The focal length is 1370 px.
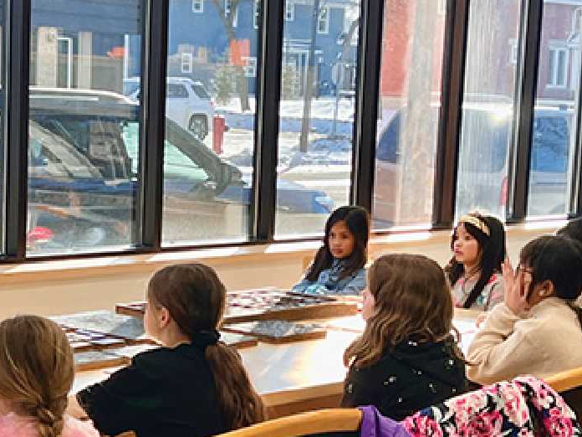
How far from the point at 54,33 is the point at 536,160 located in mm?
4148

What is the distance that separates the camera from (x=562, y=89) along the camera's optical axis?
378 inches

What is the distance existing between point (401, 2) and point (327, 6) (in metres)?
0.60

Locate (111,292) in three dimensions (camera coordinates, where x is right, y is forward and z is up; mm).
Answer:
(-856, 6504, -353)

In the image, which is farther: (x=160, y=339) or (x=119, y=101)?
(x=119, y=101)

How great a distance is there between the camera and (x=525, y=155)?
30.5ft

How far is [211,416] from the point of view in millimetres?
3229

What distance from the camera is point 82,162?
6610 mm

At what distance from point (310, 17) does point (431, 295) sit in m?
4.44

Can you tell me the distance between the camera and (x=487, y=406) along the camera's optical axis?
3.06 m

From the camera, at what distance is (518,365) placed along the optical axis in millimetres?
4045

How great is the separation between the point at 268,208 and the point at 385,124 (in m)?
1.09

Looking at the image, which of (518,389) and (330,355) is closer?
(518,389)

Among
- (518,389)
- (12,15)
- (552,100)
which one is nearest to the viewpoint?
(518,389)

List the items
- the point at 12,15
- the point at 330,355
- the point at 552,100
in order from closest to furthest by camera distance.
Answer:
the point at 330,355, the point at 12,15, the point at 552,100

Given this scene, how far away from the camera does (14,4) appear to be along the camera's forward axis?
622cm

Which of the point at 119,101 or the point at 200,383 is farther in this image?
the point at 119,101

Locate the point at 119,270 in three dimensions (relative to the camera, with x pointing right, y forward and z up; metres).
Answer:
(-0.82, 6.53, -0.25)

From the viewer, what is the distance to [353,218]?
5.92 metres

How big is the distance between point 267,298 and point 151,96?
78.0 inches

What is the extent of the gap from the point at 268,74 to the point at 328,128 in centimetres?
60

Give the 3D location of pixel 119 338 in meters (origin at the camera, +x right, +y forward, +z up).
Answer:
(-0.52, 4.11, -0.36)

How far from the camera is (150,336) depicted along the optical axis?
3.67 meters
